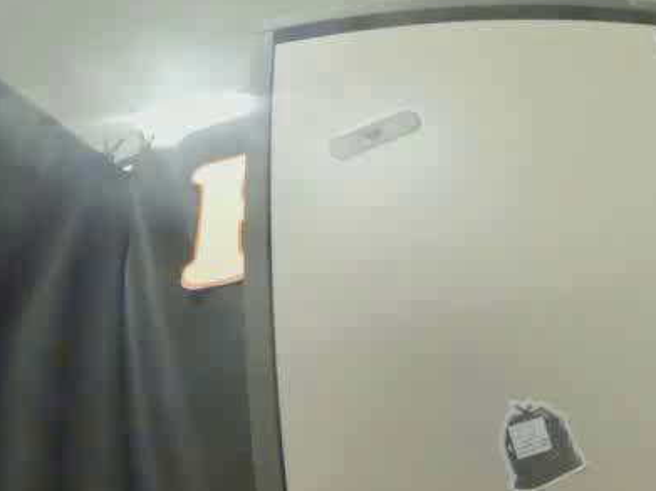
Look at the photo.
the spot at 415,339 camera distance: 244 mm
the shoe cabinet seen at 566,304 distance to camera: 236 mm
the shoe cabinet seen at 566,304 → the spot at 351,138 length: 152 mm
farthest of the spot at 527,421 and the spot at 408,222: the spot at 408,222
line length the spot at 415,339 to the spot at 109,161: 1009 mm
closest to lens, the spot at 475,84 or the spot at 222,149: the spot at 475,84
